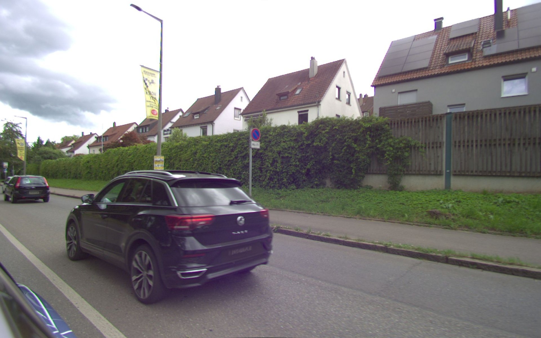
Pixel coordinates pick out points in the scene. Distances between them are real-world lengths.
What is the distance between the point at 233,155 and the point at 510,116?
1166cm

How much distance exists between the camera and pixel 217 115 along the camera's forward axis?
118ft

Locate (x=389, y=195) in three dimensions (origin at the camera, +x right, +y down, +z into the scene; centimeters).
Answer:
(441, 95, 1008)

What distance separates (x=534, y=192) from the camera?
808cm

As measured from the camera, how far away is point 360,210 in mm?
9032

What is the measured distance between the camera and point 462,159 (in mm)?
9243

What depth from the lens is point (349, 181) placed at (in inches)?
455

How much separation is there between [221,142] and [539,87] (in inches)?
723

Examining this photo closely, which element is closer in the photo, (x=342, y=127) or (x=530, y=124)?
(x=530, y=124)

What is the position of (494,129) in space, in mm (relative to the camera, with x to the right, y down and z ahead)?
(7005, -1151, 8614)

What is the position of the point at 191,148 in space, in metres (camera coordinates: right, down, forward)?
(-4.93, -1.23, 18.46)

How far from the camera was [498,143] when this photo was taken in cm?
858

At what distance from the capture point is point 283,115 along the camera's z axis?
91.7 feet

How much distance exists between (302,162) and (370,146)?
10.3ft

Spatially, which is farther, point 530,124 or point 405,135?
point 405,135

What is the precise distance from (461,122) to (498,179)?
203 centimetres

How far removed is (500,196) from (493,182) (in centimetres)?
55

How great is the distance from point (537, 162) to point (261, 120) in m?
21.5

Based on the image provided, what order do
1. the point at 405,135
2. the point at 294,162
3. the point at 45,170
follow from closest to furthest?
the point at 405,135 → the point at 294,162 → the point at 45,170

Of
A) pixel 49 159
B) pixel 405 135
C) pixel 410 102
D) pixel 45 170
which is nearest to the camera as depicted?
pixel 405 135

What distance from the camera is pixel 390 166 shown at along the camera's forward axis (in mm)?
10621

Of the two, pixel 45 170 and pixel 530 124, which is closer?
pixel 530 124

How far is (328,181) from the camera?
12453 mm
